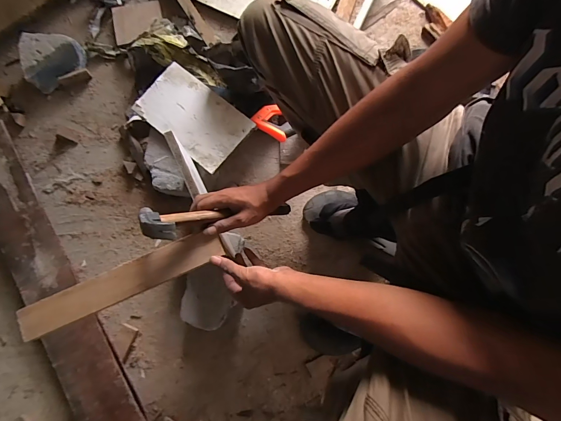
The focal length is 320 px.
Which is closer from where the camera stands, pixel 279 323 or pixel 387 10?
pixel 279 323

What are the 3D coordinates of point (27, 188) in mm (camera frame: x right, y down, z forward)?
(-584, -50, 738)

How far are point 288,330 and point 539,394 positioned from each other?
0.522m

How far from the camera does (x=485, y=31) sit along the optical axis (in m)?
0.260

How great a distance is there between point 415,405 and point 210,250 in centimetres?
33.9

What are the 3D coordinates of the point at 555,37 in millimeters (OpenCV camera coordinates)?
(186, -117, 217)

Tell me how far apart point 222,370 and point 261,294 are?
0.305 m

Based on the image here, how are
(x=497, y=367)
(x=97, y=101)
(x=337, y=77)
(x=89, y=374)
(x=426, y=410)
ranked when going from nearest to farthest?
(x=497, y=367) < (x=426, y=410) < (x=337, y=77) < (x=89, y=374) < (x=97, y=101)

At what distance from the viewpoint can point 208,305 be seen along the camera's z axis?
25.92 inches

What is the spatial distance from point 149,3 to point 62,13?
0.787 feet

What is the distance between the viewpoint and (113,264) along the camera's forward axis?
29.22 inches

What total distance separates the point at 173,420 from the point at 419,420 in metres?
0.558

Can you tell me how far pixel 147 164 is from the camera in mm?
722

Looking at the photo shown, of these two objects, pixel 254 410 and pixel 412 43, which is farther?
pixel 412 43

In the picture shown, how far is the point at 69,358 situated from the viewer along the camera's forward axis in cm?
65.8

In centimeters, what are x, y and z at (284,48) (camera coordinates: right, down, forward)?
(0.5, -24.1, 47.6)

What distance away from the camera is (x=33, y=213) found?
2.384ft

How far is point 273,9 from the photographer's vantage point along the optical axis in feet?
1.583

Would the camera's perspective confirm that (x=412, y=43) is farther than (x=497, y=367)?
Yes

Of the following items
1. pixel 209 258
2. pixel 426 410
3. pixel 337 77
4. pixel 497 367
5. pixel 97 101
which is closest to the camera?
pixel 497 367

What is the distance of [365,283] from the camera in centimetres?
40.2

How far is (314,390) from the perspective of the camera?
674 millimetres

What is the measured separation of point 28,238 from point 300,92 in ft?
2.234
